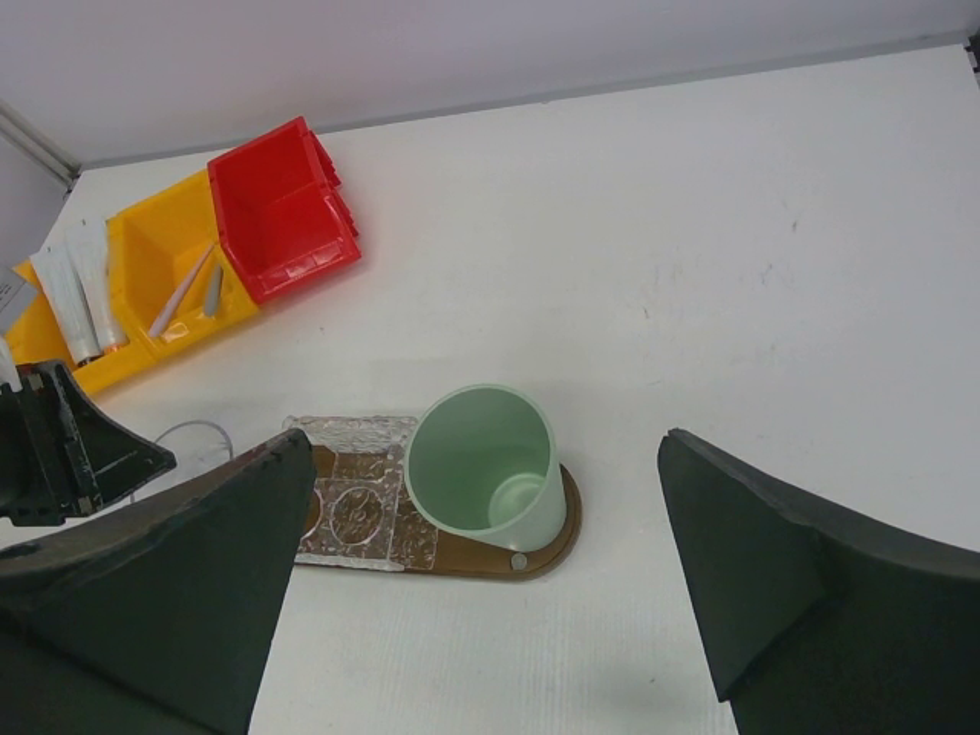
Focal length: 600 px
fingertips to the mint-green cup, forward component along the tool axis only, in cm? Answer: approximately 13.0cm
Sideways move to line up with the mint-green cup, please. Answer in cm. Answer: 0.6cm to the left
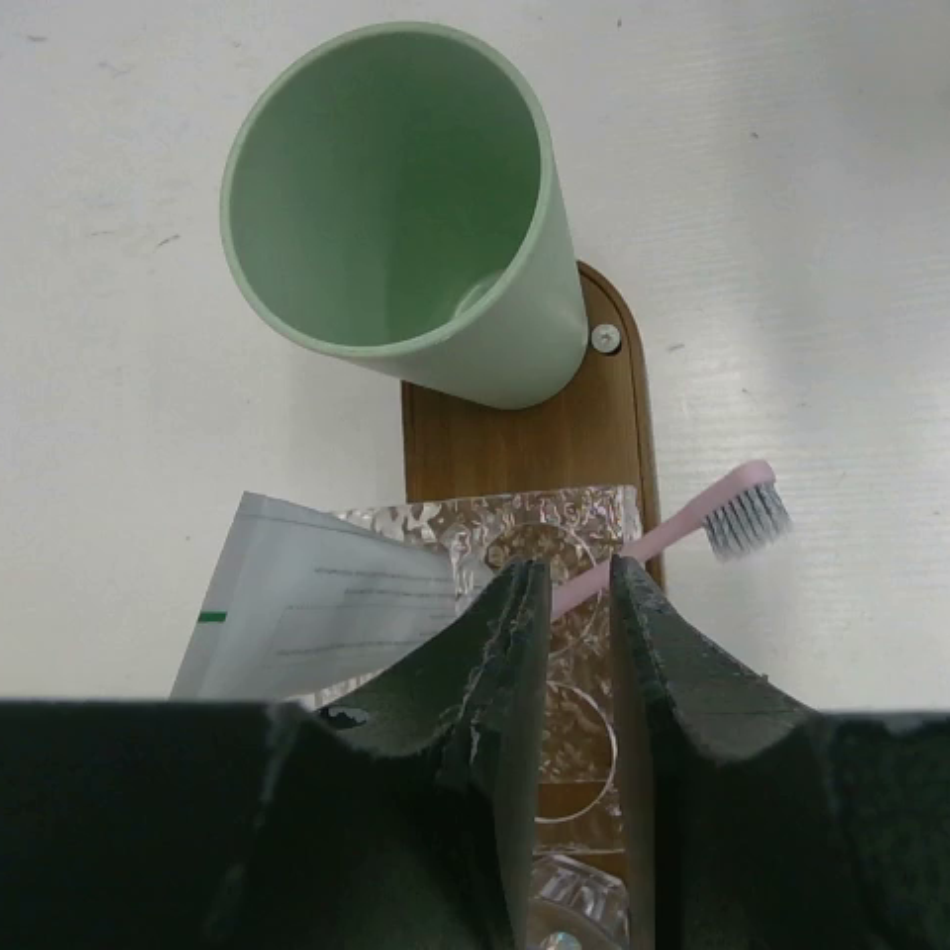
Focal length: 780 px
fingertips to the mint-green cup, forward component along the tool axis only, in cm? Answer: approximately 14.8cm
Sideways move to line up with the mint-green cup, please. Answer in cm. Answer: 6.2cm to the left
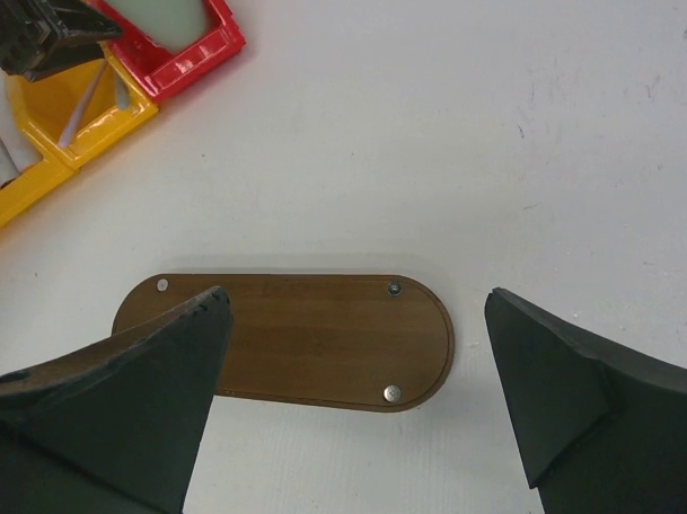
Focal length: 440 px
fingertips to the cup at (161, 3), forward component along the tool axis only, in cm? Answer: approximately 37.2cm
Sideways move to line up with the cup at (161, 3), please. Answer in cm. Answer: 19.6cm to the left
